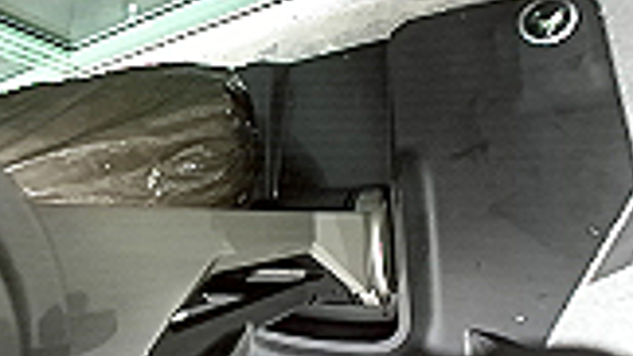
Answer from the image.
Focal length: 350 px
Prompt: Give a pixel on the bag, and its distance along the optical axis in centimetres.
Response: x=134, y=138, 32.7cm

